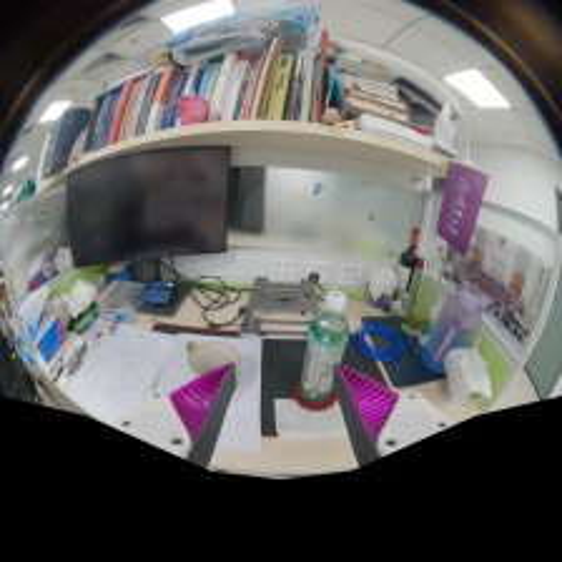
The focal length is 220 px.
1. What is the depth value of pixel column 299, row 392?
I'd estimate 38 cm.
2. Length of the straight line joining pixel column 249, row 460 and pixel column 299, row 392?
Just about 17 cm.
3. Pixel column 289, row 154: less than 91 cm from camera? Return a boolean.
true
